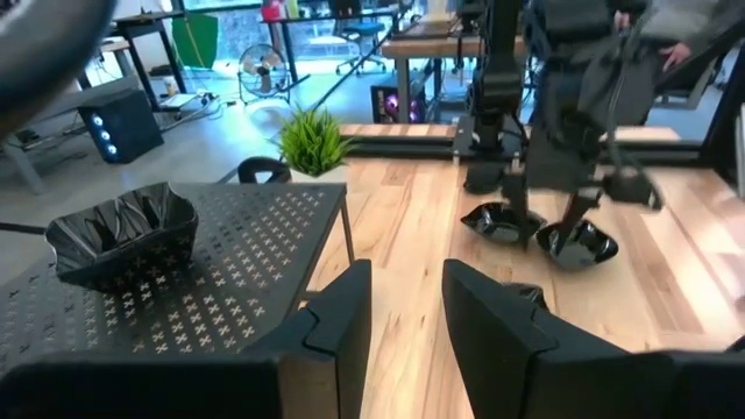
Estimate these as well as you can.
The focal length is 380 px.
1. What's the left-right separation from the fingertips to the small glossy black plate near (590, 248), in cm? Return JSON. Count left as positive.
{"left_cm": -24.7}
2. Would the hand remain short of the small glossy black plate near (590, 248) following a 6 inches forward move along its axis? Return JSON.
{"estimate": true}
